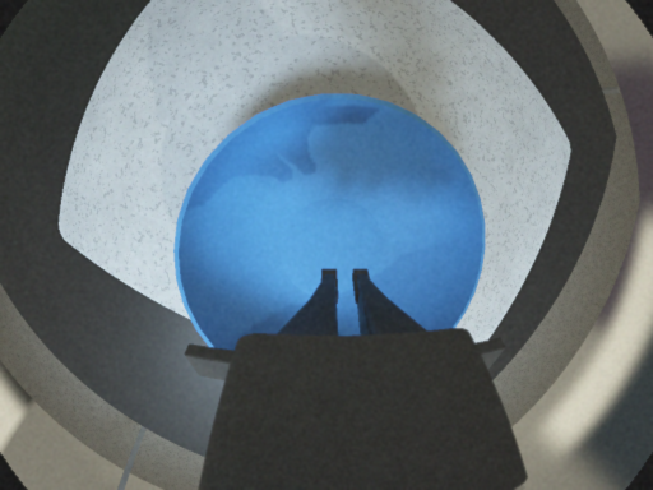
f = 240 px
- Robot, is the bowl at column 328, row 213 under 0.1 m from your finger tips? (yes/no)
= yes
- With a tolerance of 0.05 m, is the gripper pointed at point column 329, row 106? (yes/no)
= no
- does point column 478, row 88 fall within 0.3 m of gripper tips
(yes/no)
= yes
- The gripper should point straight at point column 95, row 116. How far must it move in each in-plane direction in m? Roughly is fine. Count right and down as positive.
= (-0.21, -0.12)
